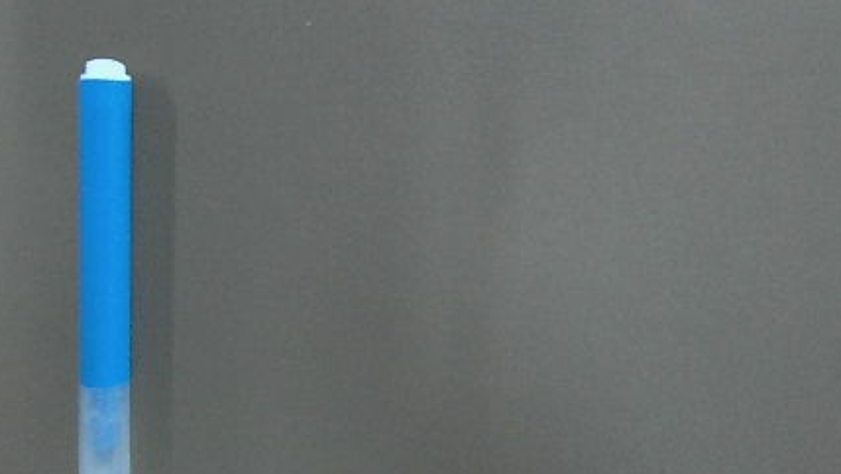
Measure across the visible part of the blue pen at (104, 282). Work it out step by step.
True size: about 1.4 cm
Opposite edges: (81, 282), (130, 282)
Apparent size = 130 - 81 = 49 px
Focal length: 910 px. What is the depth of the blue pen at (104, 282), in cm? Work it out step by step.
Distance = focal length * true size / apparent size = 910 * 1.4 / 49 = 26.0 cm
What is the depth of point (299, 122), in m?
0.278
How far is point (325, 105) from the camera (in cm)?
27.7
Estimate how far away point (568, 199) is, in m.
0.271
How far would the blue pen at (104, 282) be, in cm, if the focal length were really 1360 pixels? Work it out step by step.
Distance = focal length * true size / apparent size = 1360 * 1.4 / 49 = 38.9 cm
